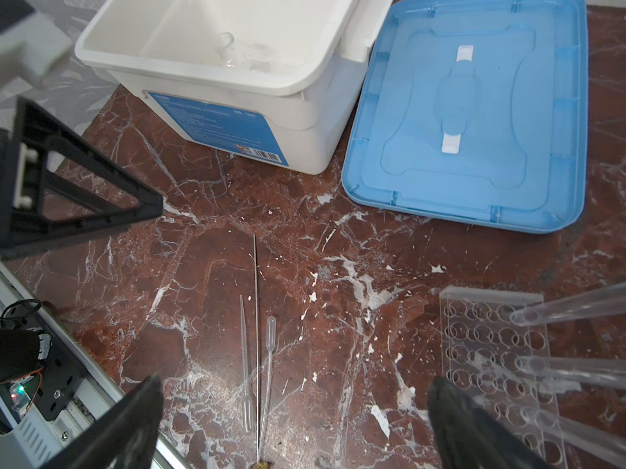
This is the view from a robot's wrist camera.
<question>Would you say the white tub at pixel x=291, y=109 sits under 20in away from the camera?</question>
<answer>yep</answer>
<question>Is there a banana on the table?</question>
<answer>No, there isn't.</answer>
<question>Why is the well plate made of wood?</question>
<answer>It isn't wood; the plate with round wells looks like clear plastic.</answer>
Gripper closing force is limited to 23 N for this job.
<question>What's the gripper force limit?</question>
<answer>The gripper closing force limit is 23 N.</answer>
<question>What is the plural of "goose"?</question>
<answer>The plural of "goose" is "geese".</answer>
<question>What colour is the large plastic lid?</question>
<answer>The lid is blue.</answer>
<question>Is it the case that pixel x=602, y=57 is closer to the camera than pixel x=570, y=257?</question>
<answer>nope</answer>
